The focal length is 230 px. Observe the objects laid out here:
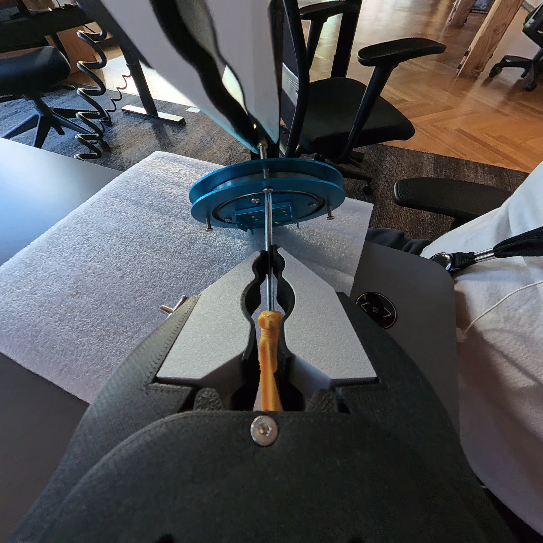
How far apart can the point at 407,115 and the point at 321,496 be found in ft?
8.580

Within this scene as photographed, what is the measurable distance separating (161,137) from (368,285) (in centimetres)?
203.3

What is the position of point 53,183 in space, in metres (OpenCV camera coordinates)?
(-0.280, -0.113, 0.292)

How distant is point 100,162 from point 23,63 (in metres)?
0.525

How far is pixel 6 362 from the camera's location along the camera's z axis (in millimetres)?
173

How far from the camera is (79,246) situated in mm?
232

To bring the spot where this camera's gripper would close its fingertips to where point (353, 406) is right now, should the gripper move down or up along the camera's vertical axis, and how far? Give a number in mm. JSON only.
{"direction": "down", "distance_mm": 49}

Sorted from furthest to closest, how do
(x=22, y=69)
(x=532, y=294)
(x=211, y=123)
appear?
1. (x=211, y=123)
2. (x=22, y=69)
3. (x=532, y=294)

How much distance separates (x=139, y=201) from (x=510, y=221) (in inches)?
15.18

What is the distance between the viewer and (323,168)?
0.142m

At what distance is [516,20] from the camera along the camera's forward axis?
308.3cm

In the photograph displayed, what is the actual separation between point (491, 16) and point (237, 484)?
368.5 cm

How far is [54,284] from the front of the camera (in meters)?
0.208

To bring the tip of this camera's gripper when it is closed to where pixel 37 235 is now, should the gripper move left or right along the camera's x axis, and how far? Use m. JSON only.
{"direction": "left", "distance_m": 0.249}

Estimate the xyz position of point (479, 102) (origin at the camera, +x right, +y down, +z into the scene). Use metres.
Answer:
(1.919, -1.560, 2.099)

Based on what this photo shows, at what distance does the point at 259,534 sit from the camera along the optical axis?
1.48 inches

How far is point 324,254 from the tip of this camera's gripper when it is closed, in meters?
0.092

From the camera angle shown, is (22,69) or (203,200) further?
(22,69)

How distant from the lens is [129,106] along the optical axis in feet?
6.230

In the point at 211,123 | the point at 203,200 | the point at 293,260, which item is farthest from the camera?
the point at 211,123

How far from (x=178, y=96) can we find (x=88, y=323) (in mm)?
2643

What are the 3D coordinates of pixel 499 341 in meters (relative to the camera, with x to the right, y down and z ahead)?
(0.178, 0.055, 0.178)

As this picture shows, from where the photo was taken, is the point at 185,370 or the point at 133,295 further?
the point at 133,295

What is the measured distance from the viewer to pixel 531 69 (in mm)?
2254

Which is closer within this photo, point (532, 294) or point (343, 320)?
point (343, 320)

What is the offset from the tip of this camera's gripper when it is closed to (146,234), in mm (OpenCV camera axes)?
(-132, -25, 89)

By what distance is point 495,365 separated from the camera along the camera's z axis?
0.177 metres
